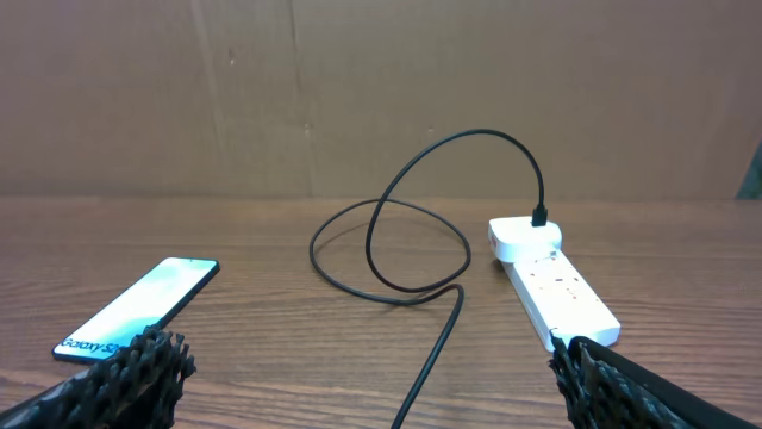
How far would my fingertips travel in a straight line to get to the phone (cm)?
Approx. 38.1 cm

